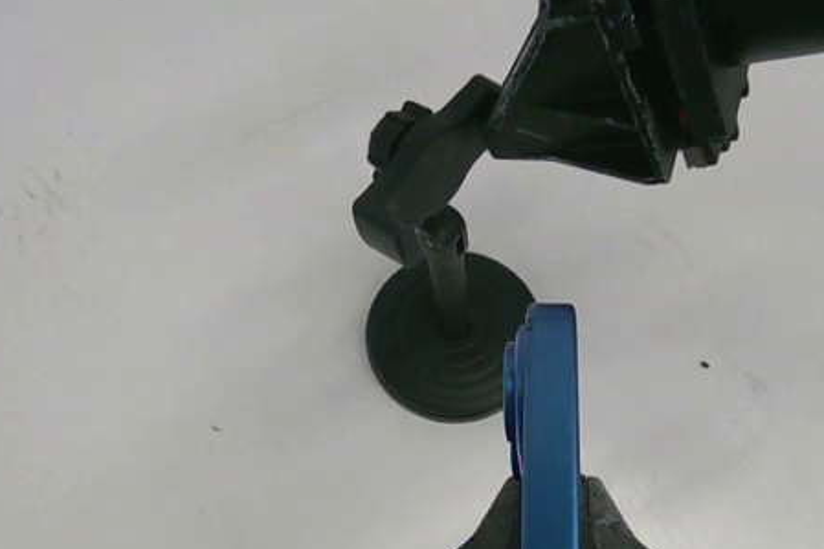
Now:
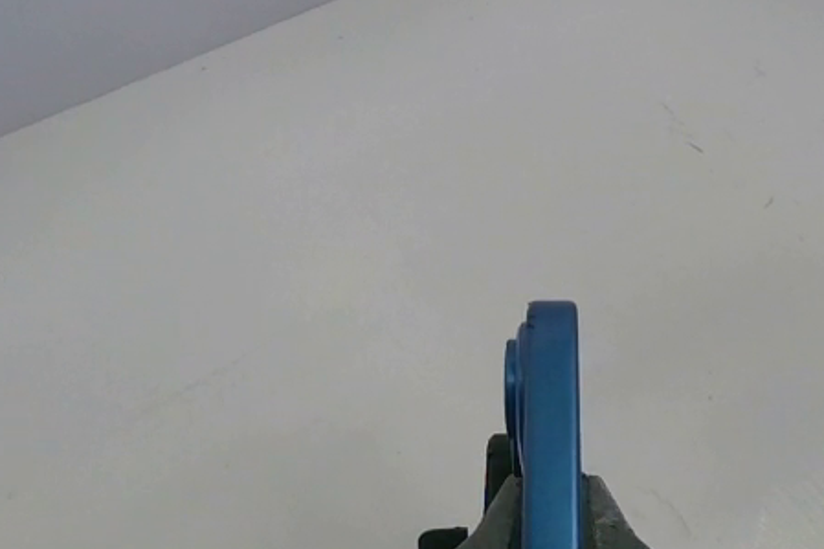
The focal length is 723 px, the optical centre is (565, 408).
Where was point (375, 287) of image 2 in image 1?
[453, 44]
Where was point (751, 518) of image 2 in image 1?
[743, 264]
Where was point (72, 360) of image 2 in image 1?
[197, 77]
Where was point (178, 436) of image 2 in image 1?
[291, 149]
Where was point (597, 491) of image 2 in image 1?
on the gripper
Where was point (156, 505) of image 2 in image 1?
[276, 202]
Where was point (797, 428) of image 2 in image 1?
[789, 201]
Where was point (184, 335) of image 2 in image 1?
[291, 66]
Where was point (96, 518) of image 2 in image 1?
[228, 206]
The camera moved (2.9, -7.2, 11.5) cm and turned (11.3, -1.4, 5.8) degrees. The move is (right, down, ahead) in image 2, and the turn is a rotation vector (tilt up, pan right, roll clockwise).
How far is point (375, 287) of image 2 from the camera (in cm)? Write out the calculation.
Same point in image 1: (453, 44)
Lens distortion: small
Without the rotation = (453, 44) rotated by (-11.3, 1.4, -5.8) degrees = (452, 220)
Parallax in x = 452 − 375 = 77 px
Pixels from centre = 452 − 565 = -113 px
Depth = (focal length × move right − pixels from centre × move ahead) / parallax = (723 × 2.9 − (-113) × 11.5) / 77 = (2096.7 − (-1299.5)) / 77 = 3396.2 / 77 = 44.1 cm
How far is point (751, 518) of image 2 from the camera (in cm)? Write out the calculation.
Same point in image 1: (743, 264)
Lens distortion: small
Without the rotation = (743, 264) rotated by (-11.3, 1.4, -5.8) degrees = (750, 390)
Parallax in y = 390 − 518 = -128 px
Pixels from centre = 390 − 408 = -18 px
Depth = (focal length × move down − pixels from centre × move ahead) / parallax = (723 × (-7.2) − (-18) × 11.5) / (-128) = (-5205.6 − (-207)) / (-128) = -4998.6 / (-128) = 39.1 cm
